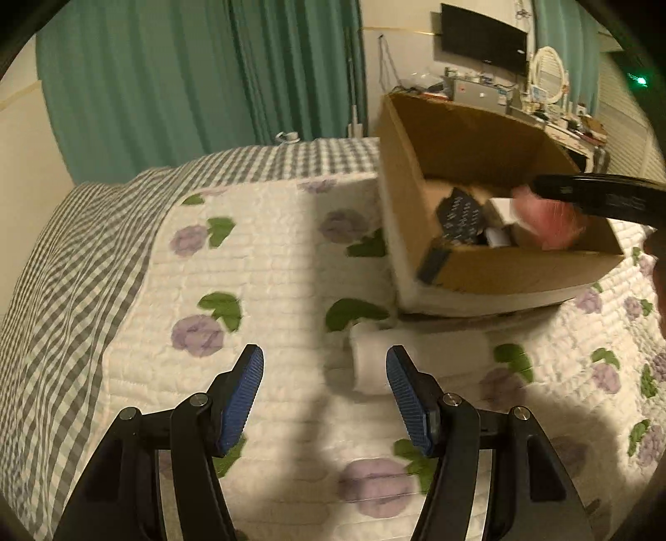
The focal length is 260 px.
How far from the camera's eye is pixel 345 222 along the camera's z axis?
0.25 m

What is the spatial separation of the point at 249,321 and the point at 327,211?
139 millimetres

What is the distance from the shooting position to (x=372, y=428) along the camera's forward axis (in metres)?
0.15

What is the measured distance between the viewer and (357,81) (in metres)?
1.45

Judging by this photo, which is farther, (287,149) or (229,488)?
(287,149)

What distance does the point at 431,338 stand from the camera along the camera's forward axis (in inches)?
7.34

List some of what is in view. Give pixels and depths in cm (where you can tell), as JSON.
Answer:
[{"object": "pink box", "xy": [550, 221]}, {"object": "cardboard box", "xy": [470, 137], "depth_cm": 21.7}, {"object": "white bottle", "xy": [421, 366]}, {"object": "floral quilt", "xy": [271, 266], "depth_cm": 22.6}, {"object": "grey checked blanket", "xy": [63, 266]}]

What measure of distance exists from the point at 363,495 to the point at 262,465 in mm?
66

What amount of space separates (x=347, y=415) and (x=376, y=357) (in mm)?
49

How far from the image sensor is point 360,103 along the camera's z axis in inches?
61.97

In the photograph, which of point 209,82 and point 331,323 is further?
point 209,82

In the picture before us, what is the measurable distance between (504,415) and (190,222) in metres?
0.31

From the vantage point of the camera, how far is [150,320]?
19.0cm

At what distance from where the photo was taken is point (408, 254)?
0.493 feet

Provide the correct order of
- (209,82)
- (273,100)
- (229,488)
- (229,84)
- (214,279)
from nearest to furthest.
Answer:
(229,488) < (214,279) < (209,82) < (229,84) < (273,100)

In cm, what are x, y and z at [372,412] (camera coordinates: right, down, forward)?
(3.4, 8.7, 15.8)

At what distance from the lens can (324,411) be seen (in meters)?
0.16

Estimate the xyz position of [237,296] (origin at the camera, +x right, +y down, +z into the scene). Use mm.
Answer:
(-73, 10, 209)
